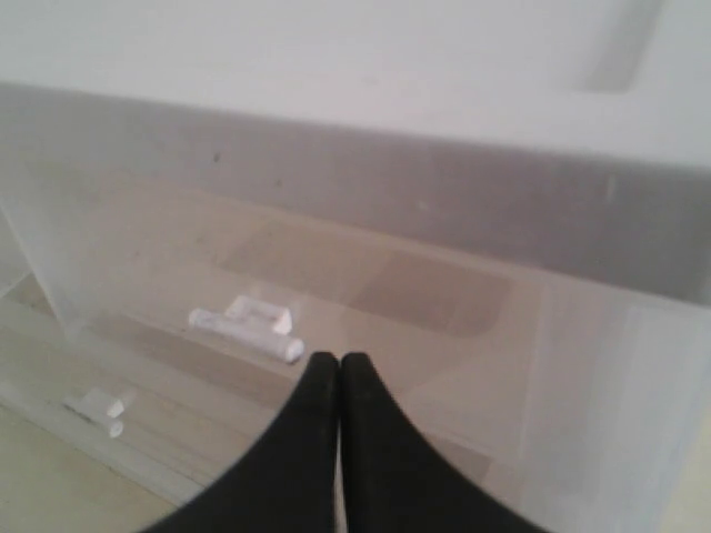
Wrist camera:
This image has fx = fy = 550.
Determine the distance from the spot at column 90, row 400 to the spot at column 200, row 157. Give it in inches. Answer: 6.3 inches
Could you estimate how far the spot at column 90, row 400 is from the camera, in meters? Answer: Close to 0.217 meters.
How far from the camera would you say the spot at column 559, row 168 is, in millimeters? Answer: 69 millimeters.
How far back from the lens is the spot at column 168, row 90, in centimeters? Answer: The camera is 9.9 centimeters from the spot at column 168, row 90.
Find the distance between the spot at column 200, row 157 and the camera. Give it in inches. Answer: I'd say 3.9 inches.
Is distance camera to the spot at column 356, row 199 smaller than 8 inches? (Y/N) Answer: Y
